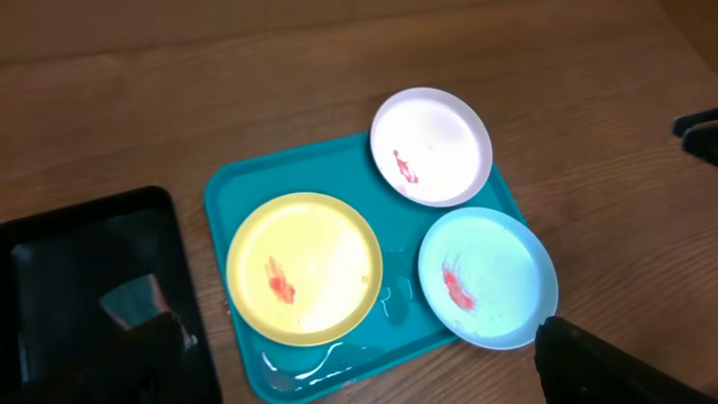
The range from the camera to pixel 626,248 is 22 in.
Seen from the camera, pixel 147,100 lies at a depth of 20 in.
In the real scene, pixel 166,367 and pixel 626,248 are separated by 26 in, point to point.
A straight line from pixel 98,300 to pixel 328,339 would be 10 in long.
